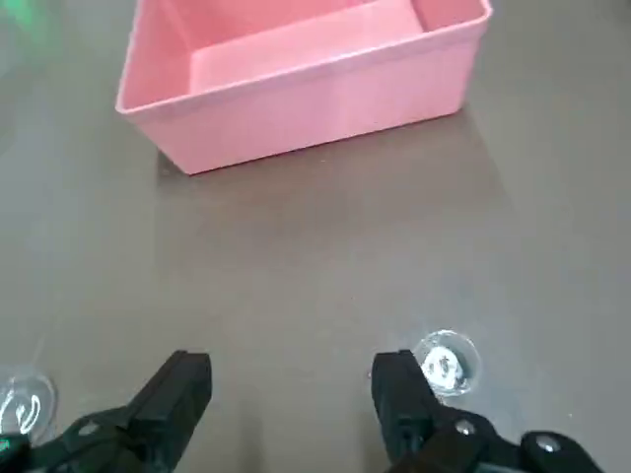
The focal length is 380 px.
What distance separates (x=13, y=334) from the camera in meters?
0.359

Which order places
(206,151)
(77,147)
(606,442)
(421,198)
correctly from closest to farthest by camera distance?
(606,442) < (421,198) < (206,151) < (77,147)

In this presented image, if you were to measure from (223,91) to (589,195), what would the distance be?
0.316 m

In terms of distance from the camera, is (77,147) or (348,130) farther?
(77,147)

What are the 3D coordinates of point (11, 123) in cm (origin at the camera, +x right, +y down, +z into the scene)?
(-42.6, -16.2, 52.5)

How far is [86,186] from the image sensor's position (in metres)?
0.436

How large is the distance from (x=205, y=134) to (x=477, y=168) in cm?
25.5

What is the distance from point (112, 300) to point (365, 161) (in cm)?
27.5

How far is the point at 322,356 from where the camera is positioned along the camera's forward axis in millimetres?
296

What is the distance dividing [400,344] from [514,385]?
0.265 feet

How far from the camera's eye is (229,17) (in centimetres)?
48.7

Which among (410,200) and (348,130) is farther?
(348,130)

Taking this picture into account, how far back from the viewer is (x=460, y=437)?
0.291 feet

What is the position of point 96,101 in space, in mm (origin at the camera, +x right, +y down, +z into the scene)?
(-301, -188, 511)

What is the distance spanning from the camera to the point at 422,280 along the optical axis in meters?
0.309

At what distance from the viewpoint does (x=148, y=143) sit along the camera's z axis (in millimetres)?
451

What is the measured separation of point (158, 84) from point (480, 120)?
1.101 feet

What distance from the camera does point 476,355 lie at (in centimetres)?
27.5

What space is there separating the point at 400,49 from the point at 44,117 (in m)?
0.489

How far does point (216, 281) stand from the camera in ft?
1.132

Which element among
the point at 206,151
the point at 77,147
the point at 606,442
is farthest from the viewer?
the point at 77,147

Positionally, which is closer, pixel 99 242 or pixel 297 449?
pixel 297 449

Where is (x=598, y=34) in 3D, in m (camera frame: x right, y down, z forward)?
(0.294, -0.216, 0.397)
